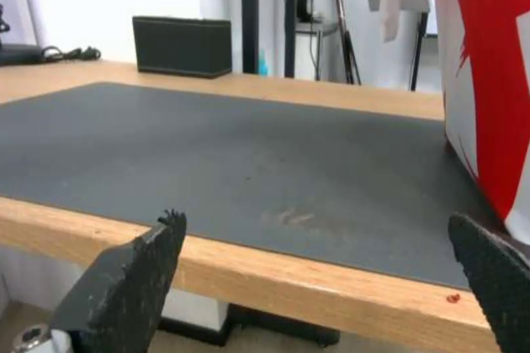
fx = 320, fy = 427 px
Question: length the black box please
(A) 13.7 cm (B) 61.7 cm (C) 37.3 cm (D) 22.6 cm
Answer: (D)

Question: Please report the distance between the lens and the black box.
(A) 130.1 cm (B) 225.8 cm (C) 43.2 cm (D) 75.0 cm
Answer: (D)

